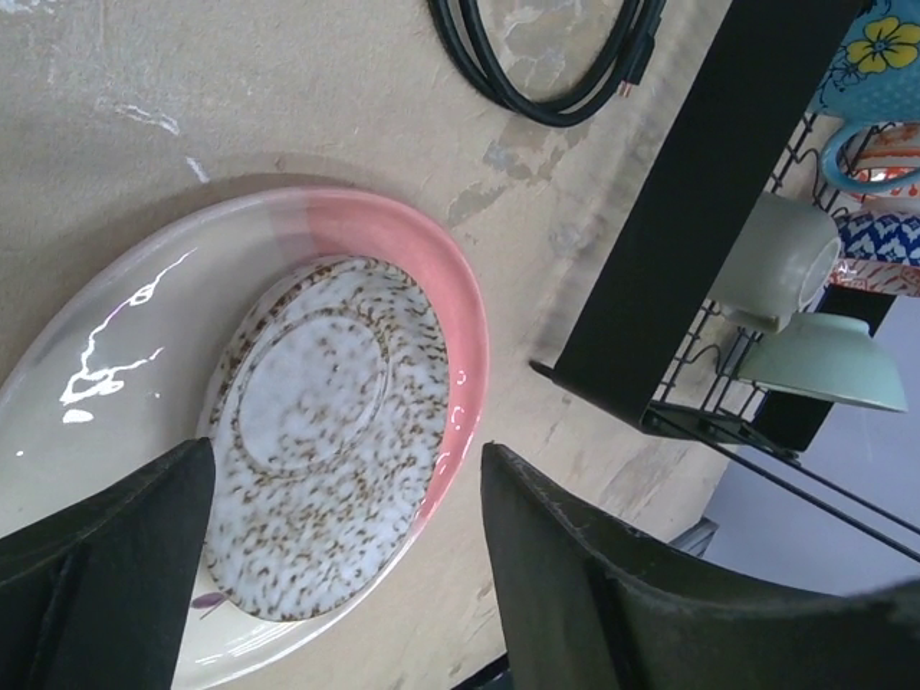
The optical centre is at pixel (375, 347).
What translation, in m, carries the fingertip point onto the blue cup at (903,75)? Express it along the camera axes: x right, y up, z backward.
(0.263, 0.156, -0.150)
